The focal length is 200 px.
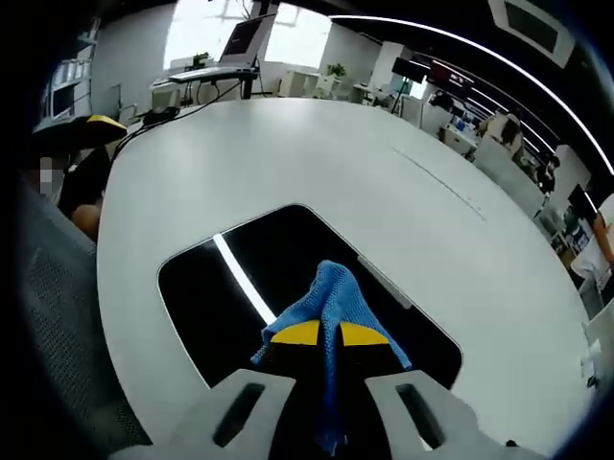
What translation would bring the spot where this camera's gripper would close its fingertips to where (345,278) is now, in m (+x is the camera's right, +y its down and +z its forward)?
(0.008, -0.025, 0.005)

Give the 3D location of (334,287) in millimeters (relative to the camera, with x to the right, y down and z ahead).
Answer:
(11, 35, 127)

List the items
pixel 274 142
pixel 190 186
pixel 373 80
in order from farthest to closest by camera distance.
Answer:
pixel 373 80 → pixel 274 142 → pixel 190 186

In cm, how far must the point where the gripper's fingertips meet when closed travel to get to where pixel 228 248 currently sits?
9.8

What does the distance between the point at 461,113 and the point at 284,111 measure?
616.8 centimetres

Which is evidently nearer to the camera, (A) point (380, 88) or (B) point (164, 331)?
(B) point (164, 331)

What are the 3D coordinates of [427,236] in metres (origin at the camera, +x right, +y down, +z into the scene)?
(0.141, 0.005, 0.233)

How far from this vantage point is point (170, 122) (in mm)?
342

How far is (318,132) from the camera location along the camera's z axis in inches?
15.81

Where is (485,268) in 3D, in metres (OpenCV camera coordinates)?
(0.250, 0.054, 0.219)

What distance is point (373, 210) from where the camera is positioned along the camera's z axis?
0.241 meters

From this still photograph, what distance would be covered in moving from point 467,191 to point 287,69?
201.41 inches

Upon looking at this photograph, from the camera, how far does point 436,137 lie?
186.4 centimetres

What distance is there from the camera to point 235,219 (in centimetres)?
18.1

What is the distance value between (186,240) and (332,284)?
0.132 meters

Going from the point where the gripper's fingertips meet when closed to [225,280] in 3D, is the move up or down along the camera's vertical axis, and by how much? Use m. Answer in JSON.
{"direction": "up", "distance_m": 0.020}

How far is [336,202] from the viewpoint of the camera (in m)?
0.234

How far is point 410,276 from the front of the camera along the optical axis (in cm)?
18.0

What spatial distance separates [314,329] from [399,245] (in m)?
0.149

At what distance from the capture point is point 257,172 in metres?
0.245

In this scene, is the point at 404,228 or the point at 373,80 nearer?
the point at 404,228

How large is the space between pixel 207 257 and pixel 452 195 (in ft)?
1.455

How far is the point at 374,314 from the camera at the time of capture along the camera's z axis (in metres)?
0.141

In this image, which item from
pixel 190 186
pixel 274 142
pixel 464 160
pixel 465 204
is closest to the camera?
pixel 190 186

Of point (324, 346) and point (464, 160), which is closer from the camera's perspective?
point (324, 346)

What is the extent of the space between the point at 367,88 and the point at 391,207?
4.069 meters

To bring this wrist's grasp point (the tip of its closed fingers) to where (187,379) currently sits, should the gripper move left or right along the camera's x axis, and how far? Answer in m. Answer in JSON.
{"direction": "left", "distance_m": 0.094}
